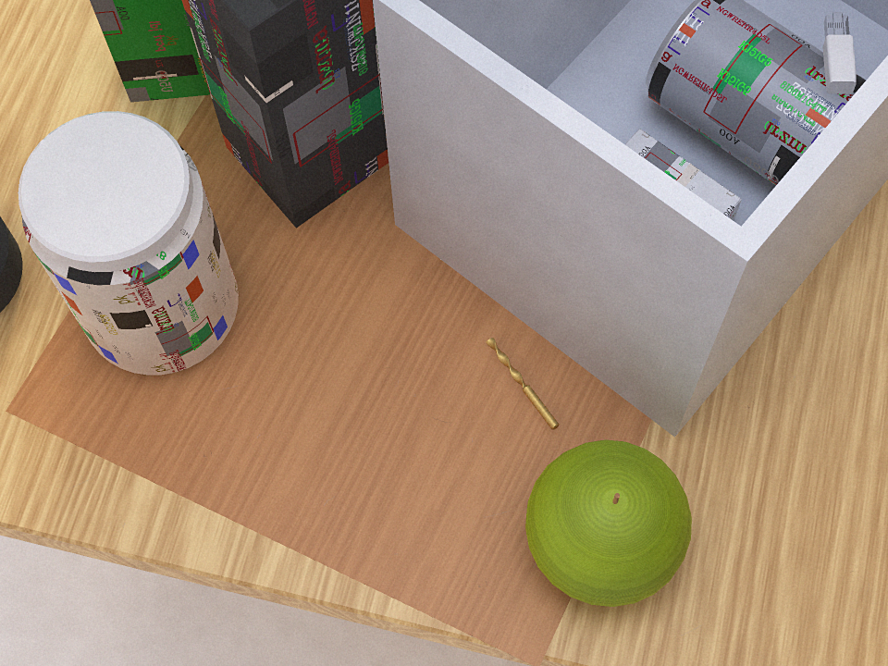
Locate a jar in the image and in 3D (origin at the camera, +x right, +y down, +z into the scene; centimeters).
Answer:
(129, 240), at (-14.5, -4.3, 67.4)

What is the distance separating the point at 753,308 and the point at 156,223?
28.7 centimetres

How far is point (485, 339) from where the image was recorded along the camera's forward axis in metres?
0.808

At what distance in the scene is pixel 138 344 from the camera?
2.480ft

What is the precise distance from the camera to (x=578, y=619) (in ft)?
2.454

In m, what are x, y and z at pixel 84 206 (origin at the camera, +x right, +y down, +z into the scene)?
(-0.168, -0.059, 0.681)

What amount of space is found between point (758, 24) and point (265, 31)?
289 millimetres

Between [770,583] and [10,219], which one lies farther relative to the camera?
[10,219]

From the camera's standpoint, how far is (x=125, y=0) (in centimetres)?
77.9

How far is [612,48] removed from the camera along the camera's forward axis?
877 millimetres

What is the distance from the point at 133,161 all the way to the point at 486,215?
17.5 centimetres

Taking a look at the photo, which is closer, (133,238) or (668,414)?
(133,238)

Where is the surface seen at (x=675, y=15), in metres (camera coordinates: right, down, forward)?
(0.141, -0.193, 0.885)

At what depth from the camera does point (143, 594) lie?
4.592ft

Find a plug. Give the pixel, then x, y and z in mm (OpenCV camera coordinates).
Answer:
(839, 55), at (210, -147, 772)

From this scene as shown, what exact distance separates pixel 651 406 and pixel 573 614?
0.117 metres

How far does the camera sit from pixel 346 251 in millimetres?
831

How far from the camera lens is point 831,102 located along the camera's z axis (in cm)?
77.5
